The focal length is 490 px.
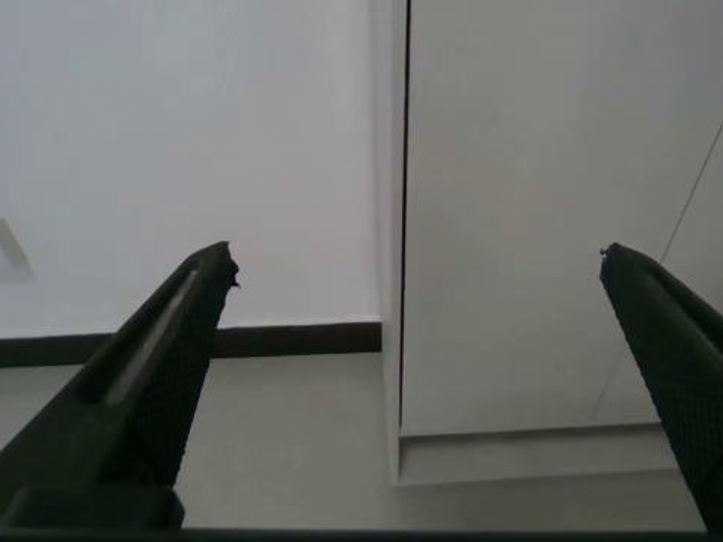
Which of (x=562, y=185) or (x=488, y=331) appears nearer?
(x=562, y=185)

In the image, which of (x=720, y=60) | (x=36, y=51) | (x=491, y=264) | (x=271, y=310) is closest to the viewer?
(x=720, y=60)

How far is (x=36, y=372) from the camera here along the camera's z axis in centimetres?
74.8

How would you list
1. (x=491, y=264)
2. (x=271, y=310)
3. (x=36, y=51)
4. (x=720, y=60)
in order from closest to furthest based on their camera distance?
(x=720, y=60)
(x=491, y=264)
(x=36, y=51)
(x=271, y=310)

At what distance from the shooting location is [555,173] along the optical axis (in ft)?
1.122

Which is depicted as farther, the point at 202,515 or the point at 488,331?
the point at 202,515

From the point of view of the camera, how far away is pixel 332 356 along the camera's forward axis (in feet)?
2.493

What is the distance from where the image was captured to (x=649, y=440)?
662mm

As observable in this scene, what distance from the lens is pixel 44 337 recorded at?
718mm

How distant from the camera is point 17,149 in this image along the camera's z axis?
56.5 cm

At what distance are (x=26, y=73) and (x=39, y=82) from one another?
0.045 feet

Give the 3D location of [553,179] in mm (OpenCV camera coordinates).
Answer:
(136, -65, 345)

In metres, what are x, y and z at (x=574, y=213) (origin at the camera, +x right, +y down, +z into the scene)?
(0.160, -0.044, 0.363)

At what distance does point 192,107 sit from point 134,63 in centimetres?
6.7

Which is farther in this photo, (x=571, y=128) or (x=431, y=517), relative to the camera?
(x=431, y=517)

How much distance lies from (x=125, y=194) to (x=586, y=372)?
0.558 m

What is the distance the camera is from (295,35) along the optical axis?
50.8 cm

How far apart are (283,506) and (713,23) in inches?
24.89

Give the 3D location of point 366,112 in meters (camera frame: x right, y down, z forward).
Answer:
(0.006, -0.176, 0.546)

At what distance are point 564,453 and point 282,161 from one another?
0.530m

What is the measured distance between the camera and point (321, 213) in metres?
0.623

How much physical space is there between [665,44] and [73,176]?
599 mm

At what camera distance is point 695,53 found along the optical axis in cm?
29.6
